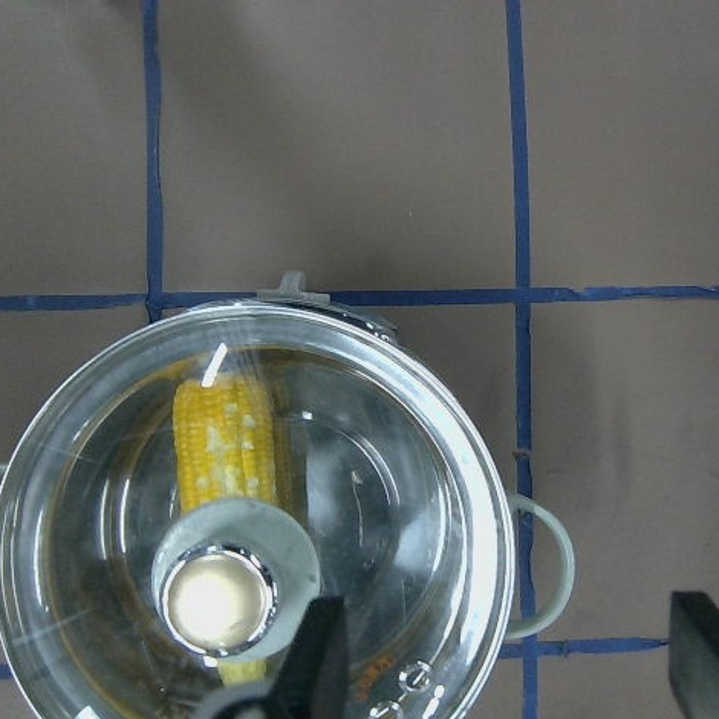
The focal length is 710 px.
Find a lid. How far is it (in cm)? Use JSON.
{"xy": [251, 459], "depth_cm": 38.0}
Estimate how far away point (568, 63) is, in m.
0.478
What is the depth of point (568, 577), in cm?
35.2
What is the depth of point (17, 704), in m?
0.455
